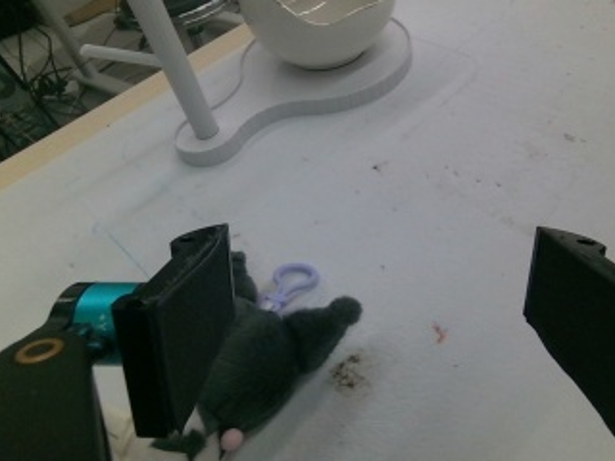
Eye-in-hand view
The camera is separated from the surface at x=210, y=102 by 0.38 meters.
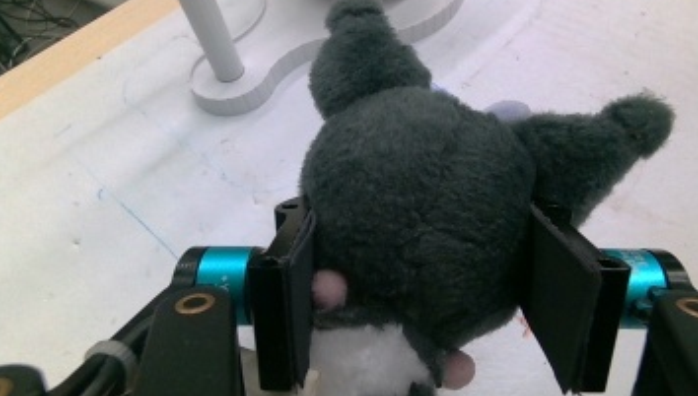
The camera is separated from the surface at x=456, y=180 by 0.08 meters.
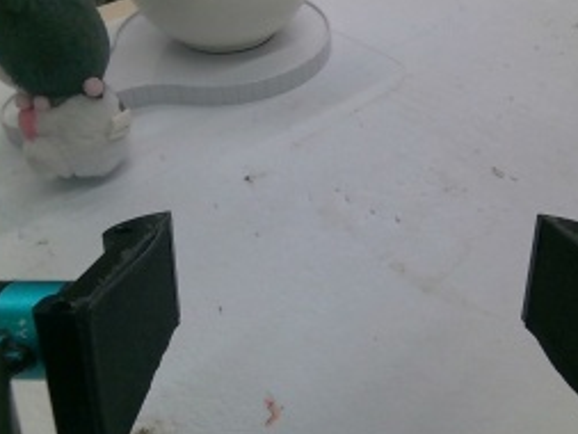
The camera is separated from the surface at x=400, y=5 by 0.44 meters.
